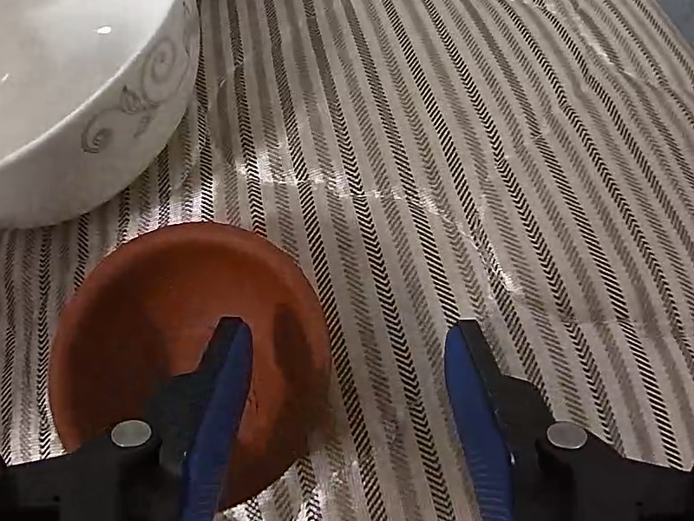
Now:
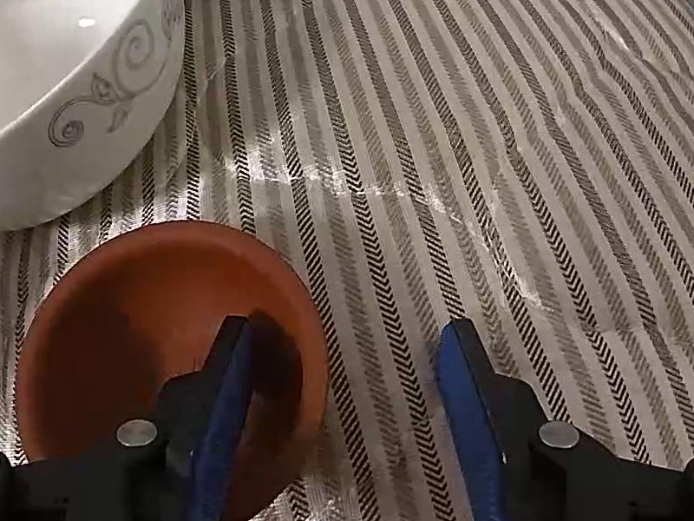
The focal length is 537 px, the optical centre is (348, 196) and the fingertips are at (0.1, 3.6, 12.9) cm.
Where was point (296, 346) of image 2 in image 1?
[302, 335]
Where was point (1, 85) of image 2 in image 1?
[20, 88]
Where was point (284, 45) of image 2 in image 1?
[290, 54]
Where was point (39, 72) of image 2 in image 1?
[59, 78]
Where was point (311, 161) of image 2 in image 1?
[316, 166]
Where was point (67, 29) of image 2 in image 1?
[88, 39]
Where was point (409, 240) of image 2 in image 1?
[405, 240]
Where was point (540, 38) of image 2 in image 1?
[528, 52]
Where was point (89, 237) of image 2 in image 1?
[109, 234]
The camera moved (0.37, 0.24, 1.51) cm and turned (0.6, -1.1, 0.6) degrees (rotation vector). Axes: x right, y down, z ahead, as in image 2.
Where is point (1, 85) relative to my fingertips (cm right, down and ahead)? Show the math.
In image 1: (20, 88)
Lens distortion: too large to triangulate
Depth ≈ 16.7 cm
Right of the camera ≈ -13.0 cm
Down from the camera ≈ -4.2 cm
From the fingertips = (right, down, depth) - fingertips = (-13.0, -4.2, 16.7) - (0.1, 3.6, 12.9) = (-13.1, -7.8, 3.8) cm
If I closed now, would that point be between the fingertips? no
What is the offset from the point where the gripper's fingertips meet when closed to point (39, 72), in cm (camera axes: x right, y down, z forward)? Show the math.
In image 1: (59, 78)
Lens distortion: too large to triangulate
Depth ≈ 17.0 cm
Right of the camera ≈ -11.4 cm
Down from the camera ≈ -4.6 cm
From the fingertips = (right, down, depth) - fingertips = (-11.4, -4.6, 17.0) - (0.1, 3.6, 12.9) = (-11.5, -8.2, 4.1) cm
If I closed now, would that point be between the fingertips? no
